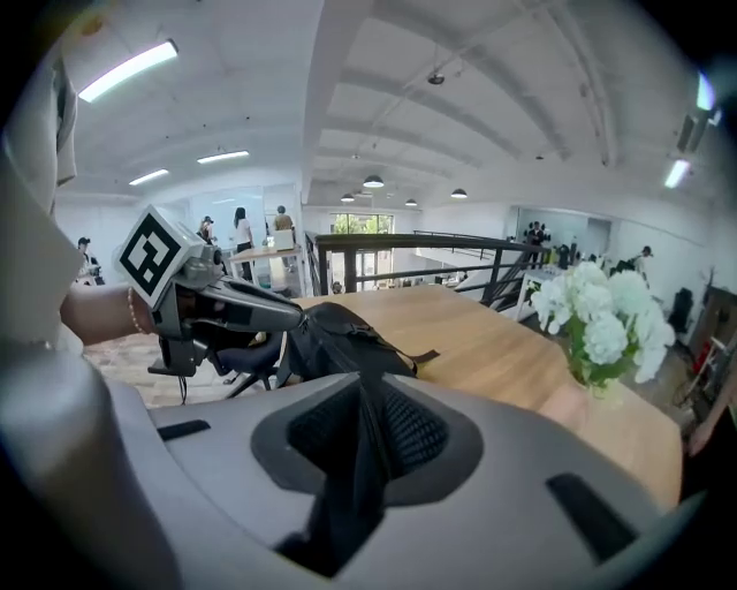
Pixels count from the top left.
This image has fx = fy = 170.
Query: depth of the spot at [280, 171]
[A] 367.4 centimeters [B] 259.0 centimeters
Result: [A] 367.4 centimeters
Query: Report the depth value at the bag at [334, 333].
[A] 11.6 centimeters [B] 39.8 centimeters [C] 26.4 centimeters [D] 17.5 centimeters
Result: [C] 26.4 centimeters
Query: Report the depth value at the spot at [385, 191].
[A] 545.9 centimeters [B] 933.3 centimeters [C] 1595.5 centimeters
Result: [A] 545.9 centimeters
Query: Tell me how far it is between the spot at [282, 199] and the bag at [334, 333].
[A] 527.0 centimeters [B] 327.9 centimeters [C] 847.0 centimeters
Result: [A] 527.0 centimeters
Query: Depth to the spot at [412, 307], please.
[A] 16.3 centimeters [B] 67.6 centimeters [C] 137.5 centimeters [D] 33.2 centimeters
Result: [B] 67.6 centimeters
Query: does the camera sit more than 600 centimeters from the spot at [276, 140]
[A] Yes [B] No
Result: [B] No
